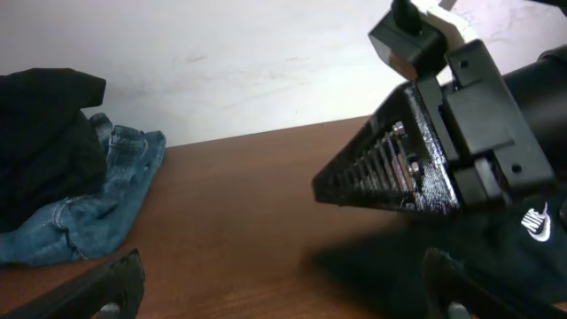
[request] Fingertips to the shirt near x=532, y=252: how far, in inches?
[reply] 13.0
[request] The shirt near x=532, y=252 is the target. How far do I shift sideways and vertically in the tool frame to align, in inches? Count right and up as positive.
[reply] [10.1, -5.6]
